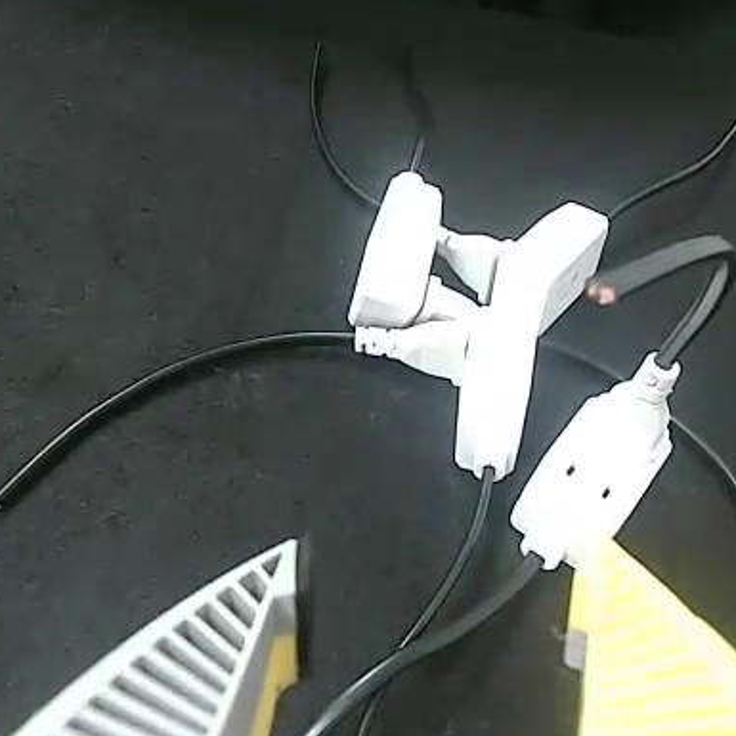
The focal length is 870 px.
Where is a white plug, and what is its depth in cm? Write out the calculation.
Pixel: (593, 475)
Endpoints: (541, 555), (665, 369)
Apparent span = sqrt((665 - 541)^2 + (555 - 369)^2) = 224 px
Actual span ≈ 6.2 cm
Depth = focal length * actual span / apparent span = 870 * 6.2 / 224 = 24.1 cm
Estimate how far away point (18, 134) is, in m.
0.335
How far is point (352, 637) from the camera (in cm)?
23.9
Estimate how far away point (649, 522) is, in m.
0.269
